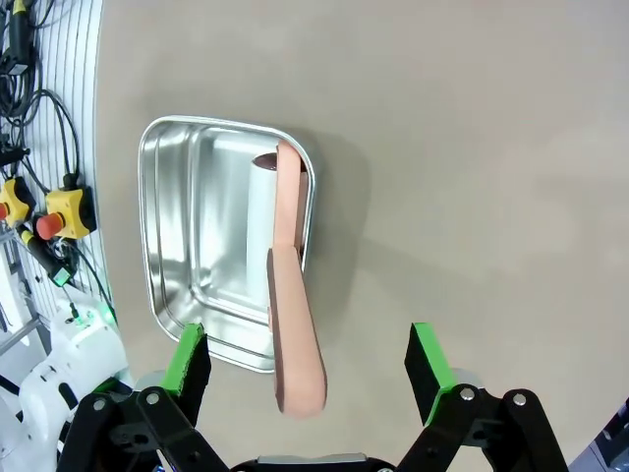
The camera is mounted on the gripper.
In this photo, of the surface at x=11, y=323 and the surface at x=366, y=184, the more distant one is the surface at x=11, y=323.
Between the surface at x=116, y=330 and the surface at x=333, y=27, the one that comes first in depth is the surface at x=333, y=27.
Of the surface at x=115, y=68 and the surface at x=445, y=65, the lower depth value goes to the surface at x=445, y=65.
